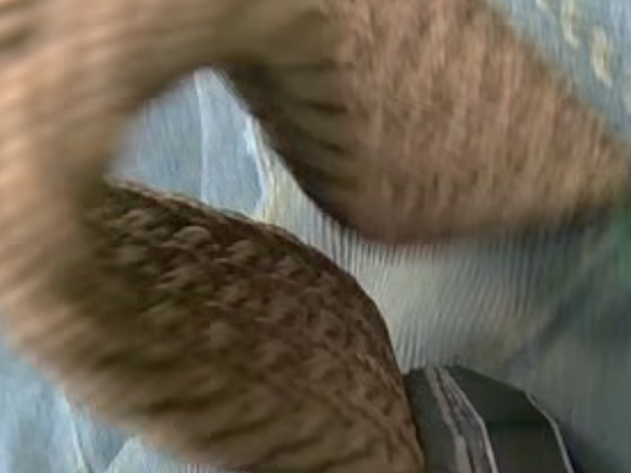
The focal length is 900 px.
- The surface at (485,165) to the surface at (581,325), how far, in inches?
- 1 in or so.
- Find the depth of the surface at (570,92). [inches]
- It's about 3 in away.
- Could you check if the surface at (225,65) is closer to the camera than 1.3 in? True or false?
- False.
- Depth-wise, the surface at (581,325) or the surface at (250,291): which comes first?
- Pretty sure it's the surface at (250,291).
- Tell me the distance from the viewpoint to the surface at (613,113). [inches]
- 3 in, roughly.
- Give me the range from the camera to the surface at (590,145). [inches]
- Its depth is about 3 in.
